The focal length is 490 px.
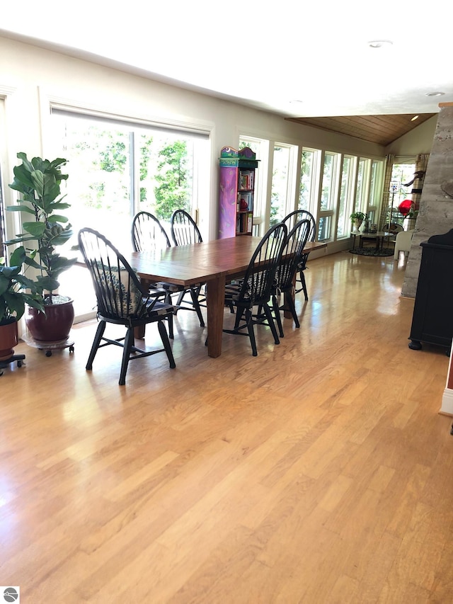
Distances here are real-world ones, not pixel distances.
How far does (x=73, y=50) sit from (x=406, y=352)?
353 cm

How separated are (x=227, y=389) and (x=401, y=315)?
8.80 ft

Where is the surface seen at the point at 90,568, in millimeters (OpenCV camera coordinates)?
(-474, 930, 1705)

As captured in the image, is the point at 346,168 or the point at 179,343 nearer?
the point at 179,343

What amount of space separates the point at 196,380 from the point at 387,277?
185 inches

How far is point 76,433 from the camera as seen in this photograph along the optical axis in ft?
8.43

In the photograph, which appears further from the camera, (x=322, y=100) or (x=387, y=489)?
(x=322, y=100)

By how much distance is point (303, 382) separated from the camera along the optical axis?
332cm

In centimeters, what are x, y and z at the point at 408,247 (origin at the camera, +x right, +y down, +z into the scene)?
(321, -96, 860)

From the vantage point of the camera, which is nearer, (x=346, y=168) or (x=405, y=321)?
(x=405, y=321)

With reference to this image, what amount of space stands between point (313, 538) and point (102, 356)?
2227 mm

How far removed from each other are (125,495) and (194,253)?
7.89 ft

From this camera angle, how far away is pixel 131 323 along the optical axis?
316 centimetres

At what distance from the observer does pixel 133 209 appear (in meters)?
4.97

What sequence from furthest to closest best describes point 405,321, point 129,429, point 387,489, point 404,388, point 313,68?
point 405,321
point 313,68
point 404,388
point 129,429
point 387,489

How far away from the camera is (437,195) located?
549cm

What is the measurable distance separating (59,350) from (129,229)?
1.70 metres

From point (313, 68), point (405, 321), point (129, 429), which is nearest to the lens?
point (129, 429)

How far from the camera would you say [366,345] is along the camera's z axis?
13.5 ft

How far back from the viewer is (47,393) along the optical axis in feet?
9.95

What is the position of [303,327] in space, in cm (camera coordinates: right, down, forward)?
(72, 24, 458)

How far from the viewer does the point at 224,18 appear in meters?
2.85

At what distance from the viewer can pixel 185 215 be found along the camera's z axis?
495cm
